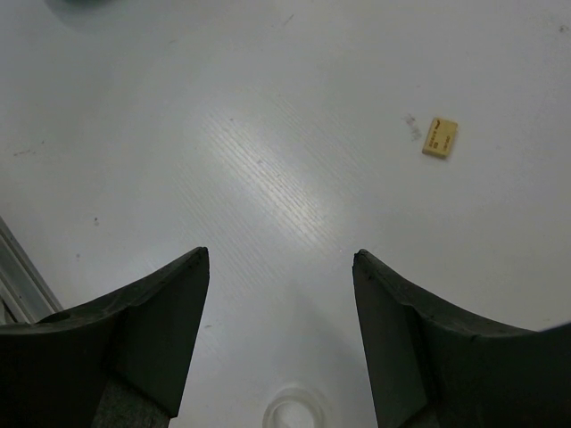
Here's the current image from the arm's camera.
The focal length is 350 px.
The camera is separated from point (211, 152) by 36.2 centimeters.
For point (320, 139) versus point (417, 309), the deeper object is point (320, 139).
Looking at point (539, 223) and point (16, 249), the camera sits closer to point (539, 223).
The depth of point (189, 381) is 33.1 centimeters.
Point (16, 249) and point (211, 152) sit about 24.2 centimeters from each other.
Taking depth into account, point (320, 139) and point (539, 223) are 21.2 centimeters apart.
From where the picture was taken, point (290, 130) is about 35.3 centimeters away.
